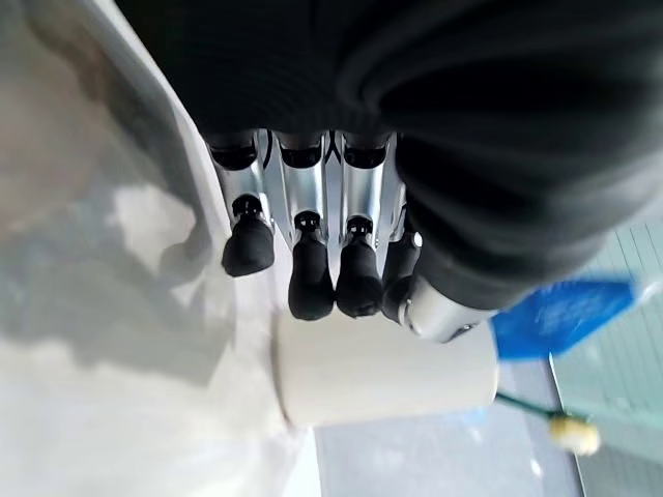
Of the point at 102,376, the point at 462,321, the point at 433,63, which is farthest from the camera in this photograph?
the point at 462,321

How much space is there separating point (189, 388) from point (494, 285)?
10.3 cm

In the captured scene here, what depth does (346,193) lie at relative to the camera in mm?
134

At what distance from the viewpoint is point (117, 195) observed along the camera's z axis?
8.5 cm

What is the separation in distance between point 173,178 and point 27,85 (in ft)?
0.180

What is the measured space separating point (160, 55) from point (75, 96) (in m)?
0.026

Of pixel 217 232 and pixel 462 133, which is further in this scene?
pixel 217 232

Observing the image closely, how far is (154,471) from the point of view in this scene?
0.089m

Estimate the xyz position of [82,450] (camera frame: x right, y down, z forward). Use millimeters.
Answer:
(-52, 37, 65)

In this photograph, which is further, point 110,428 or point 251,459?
point 251,459

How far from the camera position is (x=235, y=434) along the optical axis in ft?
0.496

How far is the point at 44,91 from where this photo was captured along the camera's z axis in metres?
0.065

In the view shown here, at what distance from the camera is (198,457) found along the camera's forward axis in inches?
4.48

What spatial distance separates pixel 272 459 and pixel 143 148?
19.6 centimetres

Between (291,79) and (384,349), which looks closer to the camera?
(291,79)

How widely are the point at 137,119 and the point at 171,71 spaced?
3.9 cm

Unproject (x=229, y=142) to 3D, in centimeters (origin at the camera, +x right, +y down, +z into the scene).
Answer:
(-3.6, -4.1, 10.7)

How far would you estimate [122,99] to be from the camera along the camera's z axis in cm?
9.0

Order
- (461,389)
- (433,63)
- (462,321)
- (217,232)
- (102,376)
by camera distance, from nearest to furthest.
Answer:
(433,63), (102,376), (462,321), (217,232), (461,389)

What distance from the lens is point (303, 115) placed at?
0.071m

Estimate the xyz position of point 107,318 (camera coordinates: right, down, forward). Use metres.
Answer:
(-0.055, 0.012, 0.077)

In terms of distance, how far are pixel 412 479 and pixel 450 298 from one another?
0.453m

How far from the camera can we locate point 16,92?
58mm
